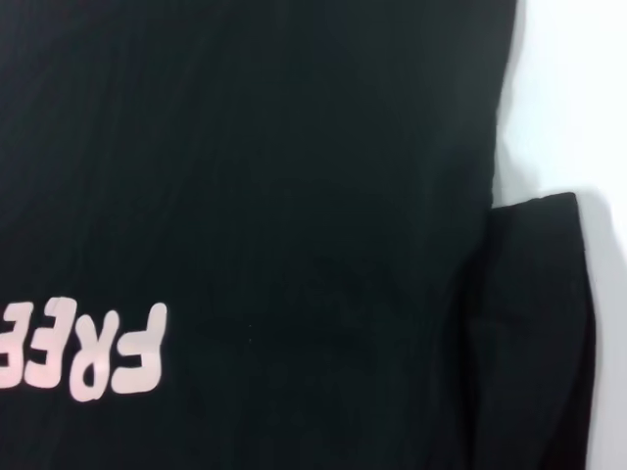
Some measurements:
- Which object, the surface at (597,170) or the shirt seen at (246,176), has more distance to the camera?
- The shirt seen at (246,176).
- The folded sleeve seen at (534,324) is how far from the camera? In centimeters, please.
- Approx. 21.6 centimeters.
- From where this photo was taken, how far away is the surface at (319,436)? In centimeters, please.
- Approx. 24.9 centimeters.
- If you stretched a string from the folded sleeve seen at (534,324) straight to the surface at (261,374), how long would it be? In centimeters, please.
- Approx. 12.4 centimeters.
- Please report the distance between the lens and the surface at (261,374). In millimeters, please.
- Approx. 274 millimeters.
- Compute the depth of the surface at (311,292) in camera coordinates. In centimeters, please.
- Approx. 27.4 centimeters.
